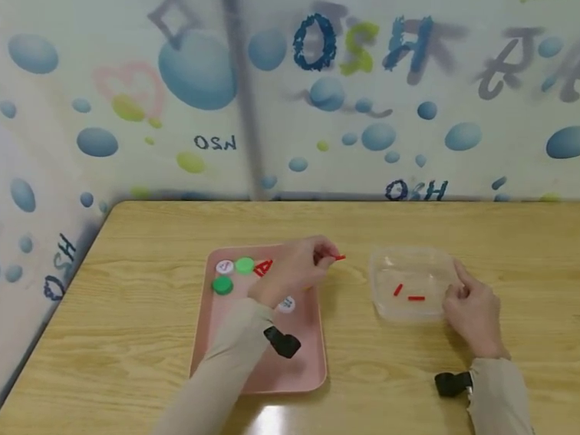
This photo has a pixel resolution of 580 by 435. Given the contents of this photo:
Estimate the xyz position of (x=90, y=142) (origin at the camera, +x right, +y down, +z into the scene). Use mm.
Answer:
(-360, -151, 672)

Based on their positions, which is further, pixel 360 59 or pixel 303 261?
pixel 360 59

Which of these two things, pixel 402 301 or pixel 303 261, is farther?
pixel 402 301

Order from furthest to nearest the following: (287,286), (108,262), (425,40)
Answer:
(108,262)
(425,40)
(287,286)

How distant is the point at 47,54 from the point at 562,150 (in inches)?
33.24

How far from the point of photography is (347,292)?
1.977 ft

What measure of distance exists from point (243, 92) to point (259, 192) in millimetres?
240

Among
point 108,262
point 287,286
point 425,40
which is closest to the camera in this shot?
point 287,286

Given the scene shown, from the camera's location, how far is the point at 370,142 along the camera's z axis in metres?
0.676

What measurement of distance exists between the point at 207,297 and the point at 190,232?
0.189m

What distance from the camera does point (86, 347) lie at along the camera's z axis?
0.553 m

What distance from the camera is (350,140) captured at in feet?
2.216

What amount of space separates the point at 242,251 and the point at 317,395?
28.8 centimetres

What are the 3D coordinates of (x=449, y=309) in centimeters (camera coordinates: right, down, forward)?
(22.2, 14.2, 49.7)

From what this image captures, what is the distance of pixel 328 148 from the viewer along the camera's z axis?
0.696 meters

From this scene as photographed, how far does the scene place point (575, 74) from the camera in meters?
0.559

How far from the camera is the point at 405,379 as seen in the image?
49.4 centimetres

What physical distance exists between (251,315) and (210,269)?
207 mm

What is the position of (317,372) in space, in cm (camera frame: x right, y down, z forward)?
(3.8, 24.5, 50.3)

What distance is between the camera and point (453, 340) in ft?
1.751

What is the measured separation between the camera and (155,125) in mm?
658

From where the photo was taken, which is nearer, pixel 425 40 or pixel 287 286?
pixel 287 286

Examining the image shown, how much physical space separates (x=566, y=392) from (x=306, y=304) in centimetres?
37.6
